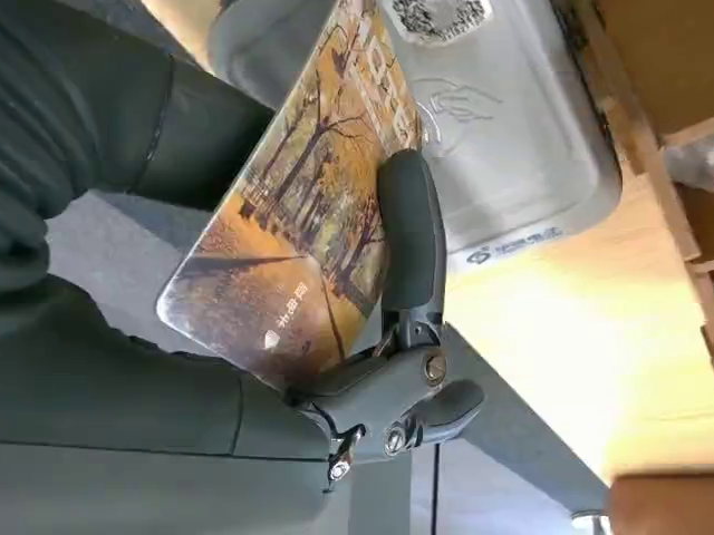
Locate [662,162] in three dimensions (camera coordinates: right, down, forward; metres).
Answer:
(0.060, -0.021, 0.092)

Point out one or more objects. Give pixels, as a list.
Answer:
- grey sensor (512, 135)

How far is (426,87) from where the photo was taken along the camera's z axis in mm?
133

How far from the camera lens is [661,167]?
9.3 cm

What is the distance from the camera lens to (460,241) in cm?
18.0

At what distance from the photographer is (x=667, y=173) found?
0.304 feet

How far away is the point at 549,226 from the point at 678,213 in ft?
0.240

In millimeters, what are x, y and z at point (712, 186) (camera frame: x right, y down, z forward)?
(78, -18, 102)

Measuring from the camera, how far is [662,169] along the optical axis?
9.3 centimetres

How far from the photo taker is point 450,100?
0.443ft

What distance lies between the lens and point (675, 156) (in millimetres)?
100

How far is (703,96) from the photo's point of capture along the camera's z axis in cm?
8.6
